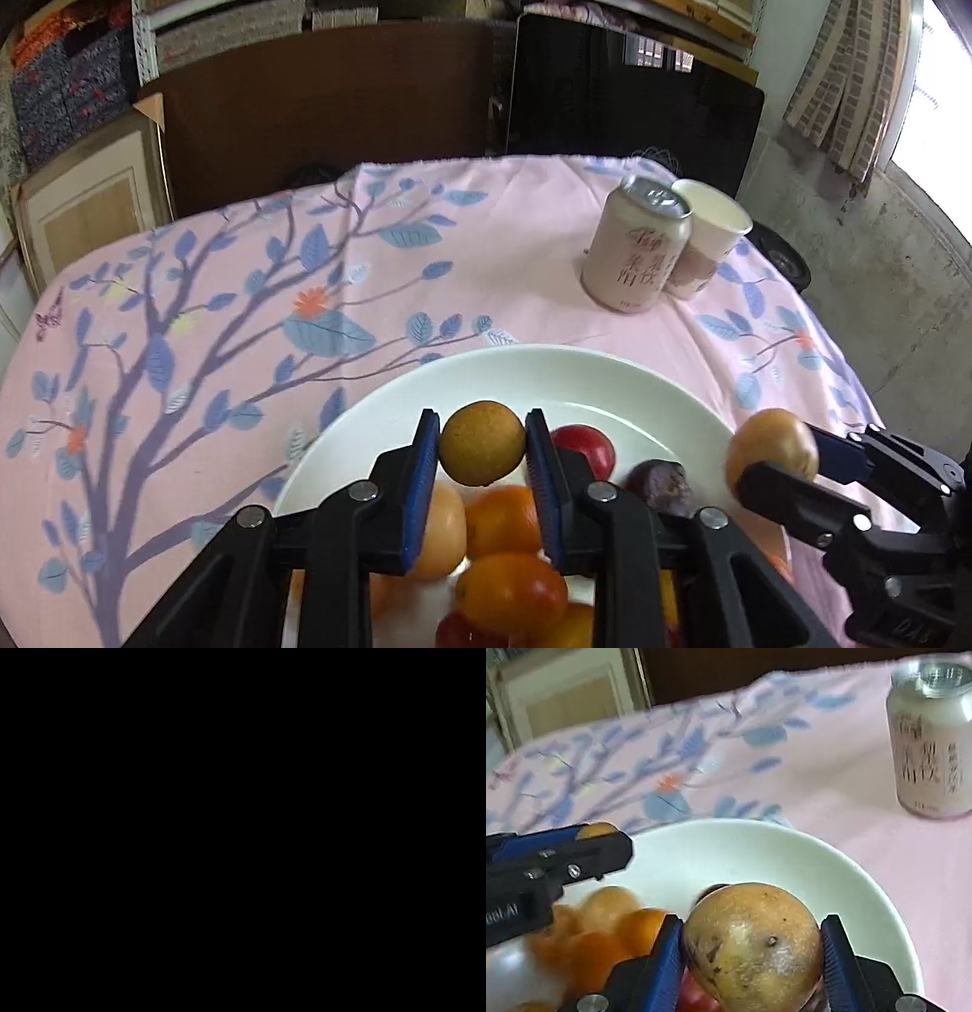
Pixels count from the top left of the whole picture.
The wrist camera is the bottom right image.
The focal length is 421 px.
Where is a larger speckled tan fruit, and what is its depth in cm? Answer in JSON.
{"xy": [752, 954], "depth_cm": 10.5}
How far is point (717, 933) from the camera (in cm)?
11.1
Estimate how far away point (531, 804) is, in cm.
44.6
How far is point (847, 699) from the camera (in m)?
0.40
